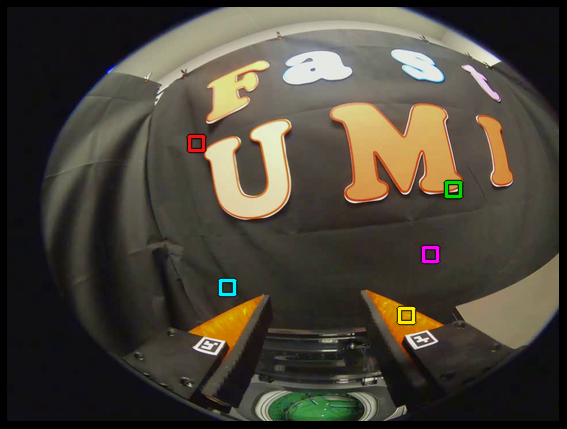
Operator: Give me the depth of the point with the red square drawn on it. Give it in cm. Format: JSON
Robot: {"estimate_cm": 64.2}
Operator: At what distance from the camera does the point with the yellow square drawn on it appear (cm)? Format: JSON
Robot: {"estimate_cm": 8.3}
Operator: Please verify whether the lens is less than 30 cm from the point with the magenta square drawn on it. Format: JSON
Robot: {"estimate": false}
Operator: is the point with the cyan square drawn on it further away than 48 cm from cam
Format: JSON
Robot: {"estimate": true}
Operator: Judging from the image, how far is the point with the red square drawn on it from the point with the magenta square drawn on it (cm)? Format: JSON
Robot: {"estimate_cm": 93.1}
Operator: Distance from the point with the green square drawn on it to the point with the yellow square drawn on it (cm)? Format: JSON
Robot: {"estimate_cm": 51.3}
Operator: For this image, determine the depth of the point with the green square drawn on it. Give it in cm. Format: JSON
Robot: {"estimate_cm": 36.6}
